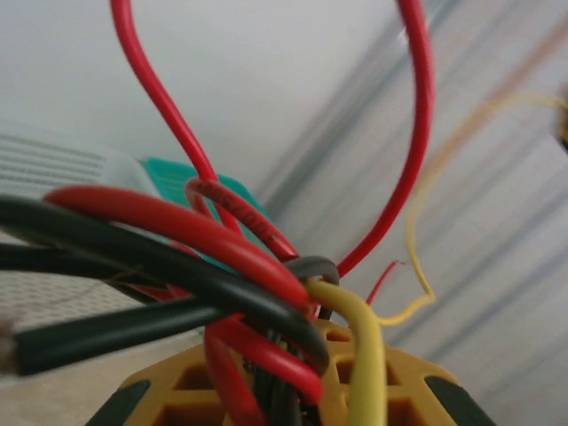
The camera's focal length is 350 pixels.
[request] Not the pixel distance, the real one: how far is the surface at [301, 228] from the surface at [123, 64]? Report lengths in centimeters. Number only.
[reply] 59.0
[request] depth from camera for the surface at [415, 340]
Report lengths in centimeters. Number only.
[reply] 77.3
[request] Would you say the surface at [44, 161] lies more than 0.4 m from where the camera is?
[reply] yes
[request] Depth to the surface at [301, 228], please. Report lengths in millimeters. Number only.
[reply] 962
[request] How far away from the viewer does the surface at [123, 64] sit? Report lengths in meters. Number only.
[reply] 0.542
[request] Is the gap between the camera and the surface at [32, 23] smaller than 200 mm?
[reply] no
